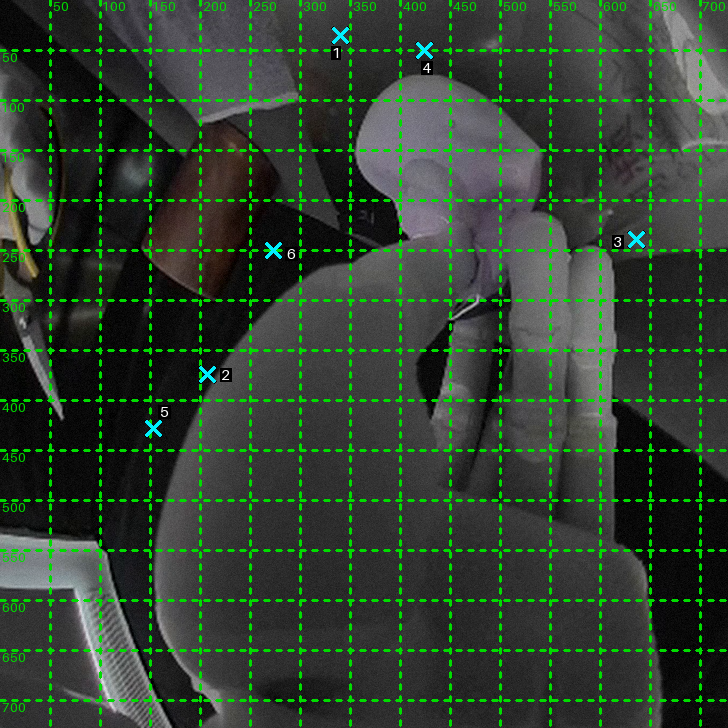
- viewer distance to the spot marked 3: 2.2 inches
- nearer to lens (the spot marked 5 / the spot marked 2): the spot marked 2
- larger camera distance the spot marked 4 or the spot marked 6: the spot marked 6
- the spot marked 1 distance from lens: 2.6 inches
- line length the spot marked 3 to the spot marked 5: 55.3 inches
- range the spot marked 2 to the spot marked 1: 38.8 inches
